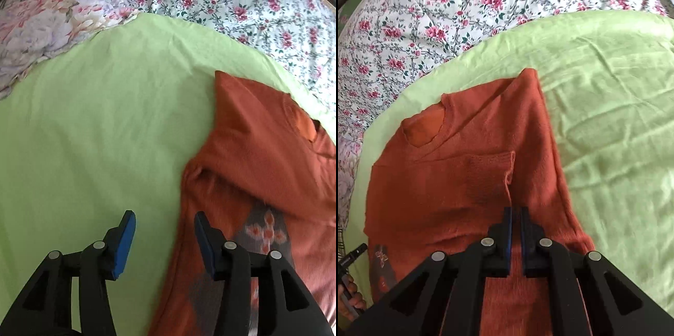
How far would I have to move to get from the point at column 586, row 161 to the light green sheet at column 632, row 129 in a straight line? 2.4 inches
What's the distance to the light green sheet at column 632, row 129 from the camera position? 4.5 inches
Report the depth value at the small rust-orange sweater at column 464, row 176. 7.2 inches
which one is more distant the point at column 504, row 173 or the point at column 551, row 260 the point at column 504, row 173
What's the range from the camera to the point at column 638, row 184? 3.9 inches
